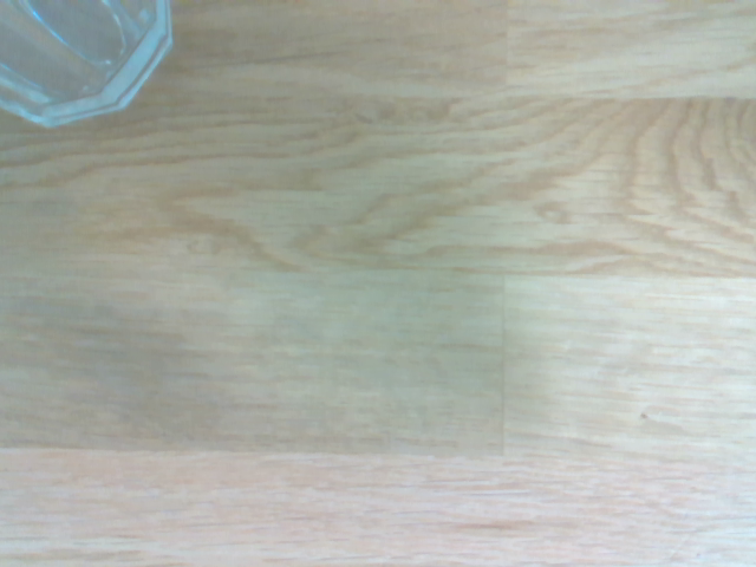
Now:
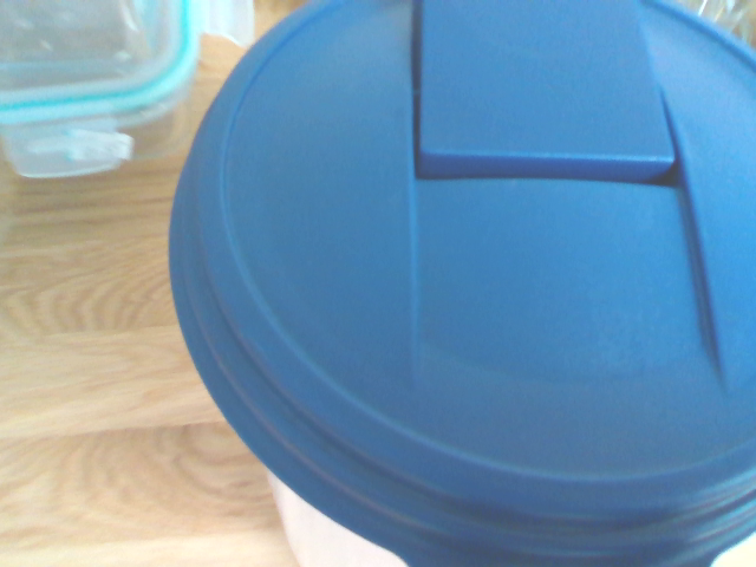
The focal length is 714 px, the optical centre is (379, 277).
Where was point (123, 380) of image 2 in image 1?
[720, 17]
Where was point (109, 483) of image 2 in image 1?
[706, 185]
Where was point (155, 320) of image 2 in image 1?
out of view
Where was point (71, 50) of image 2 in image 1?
out of view
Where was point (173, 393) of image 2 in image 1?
out of view
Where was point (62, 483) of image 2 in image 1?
[631, 178]
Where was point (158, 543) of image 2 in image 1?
out of view
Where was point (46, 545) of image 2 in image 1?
[613, 270]
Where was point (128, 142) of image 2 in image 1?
out of view
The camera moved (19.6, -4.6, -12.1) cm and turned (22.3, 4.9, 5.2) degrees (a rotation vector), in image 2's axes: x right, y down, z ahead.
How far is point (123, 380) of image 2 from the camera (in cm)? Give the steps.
In image 1: (720, 17)
Lens distortion: small
Corrected for the turn = (720, 17) rotated by (-22.3, -4.9, -5.2) degrees = (618, 285)
Shift in x = 618 - 123 = 495 px
Pixels from centre = 618 - 379 = 239 px
Depth = (focal length * move right - pixels from centre * move ahead) / shift = (714 * 19.6 - 239 * (-12.1)) / 495 = (13994.4 - (-2891.9)) / 495 = 16886.3 / 495 = 34.1 cm
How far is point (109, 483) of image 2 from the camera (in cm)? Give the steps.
In image 1: (706, 185)
Lens distortion: small
Corrected for the turn = (706, 185) rotated by (-22.3, -4.9, -5.2) degrees = (643, 439)
Shift in x = 643 - 109 = 534 px
Pixels from centre = 643 - 379 = 264 px
Depth = (focal length * move right - pixels from centre * move ahead) / shift = (714 * 19.6 - 264 * (-12.1)) / 534 = (13994.4 - (-3194.4)) / 534 = 17188.8 / 534 = 32.2 cm
